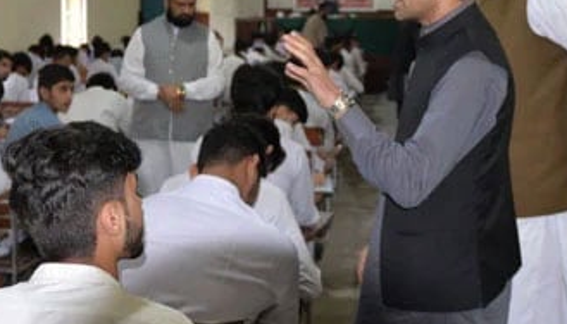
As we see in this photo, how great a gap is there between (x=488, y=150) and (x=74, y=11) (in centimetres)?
1475

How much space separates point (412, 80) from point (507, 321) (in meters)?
0.63

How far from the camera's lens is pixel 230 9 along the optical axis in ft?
73.8

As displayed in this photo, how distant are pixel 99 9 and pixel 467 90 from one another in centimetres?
1569

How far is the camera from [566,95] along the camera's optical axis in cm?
267

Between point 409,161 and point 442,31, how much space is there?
283mm

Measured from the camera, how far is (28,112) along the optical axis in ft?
17.8

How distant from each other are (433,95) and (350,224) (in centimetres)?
565

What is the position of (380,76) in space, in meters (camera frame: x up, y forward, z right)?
(1.57, 19.98, 1.78)

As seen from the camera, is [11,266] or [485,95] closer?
[485,95]

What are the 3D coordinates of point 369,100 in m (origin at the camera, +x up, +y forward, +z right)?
(1.04, 18.43, 1.46)

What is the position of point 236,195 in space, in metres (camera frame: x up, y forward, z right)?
(-0.09, 2.96, -0.13)

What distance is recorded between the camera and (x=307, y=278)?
3560 millimetres

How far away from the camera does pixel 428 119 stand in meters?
2.09

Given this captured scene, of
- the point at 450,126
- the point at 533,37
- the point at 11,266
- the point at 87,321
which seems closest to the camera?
the point at 87,321

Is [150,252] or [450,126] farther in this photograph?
[150,252]

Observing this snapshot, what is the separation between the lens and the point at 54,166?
1.62 metres

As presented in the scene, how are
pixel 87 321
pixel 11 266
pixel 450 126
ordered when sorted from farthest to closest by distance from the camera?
pixel 11 266, pixel 450 126, pixel 87 321

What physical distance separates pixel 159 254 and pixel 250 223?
10.4 inches

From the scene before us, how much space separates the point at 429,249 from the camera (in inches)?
84.9

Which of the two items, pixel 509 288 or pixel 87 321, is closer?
pixel 87 321

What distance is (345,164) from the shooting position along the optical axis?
10.8 meters

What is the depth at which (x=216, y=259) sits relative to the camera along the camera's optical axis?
9.39 feet
